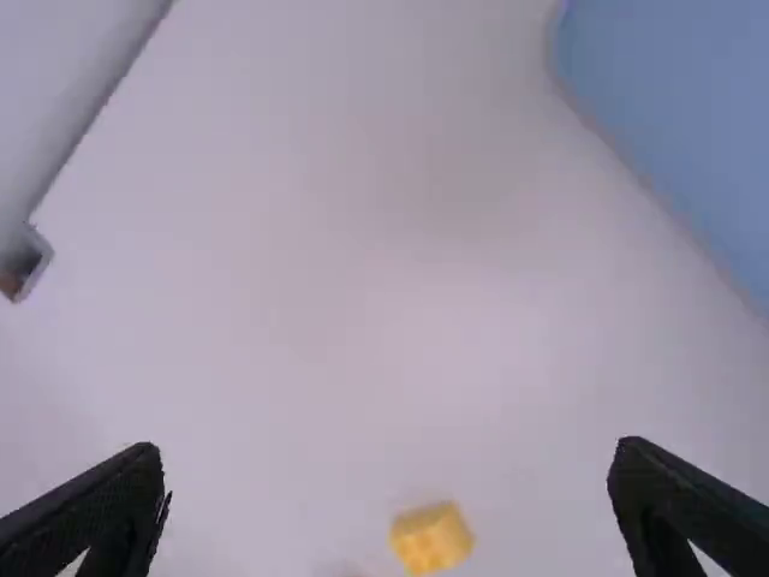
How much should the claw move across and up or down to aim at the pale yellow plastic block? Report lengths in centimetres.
Jog 2.8 centimeters to the right and 20.8 centimeters down.
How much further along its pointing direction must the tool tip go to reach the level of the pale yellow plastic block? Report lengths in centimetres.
About 13.9 centimeters, forward only.
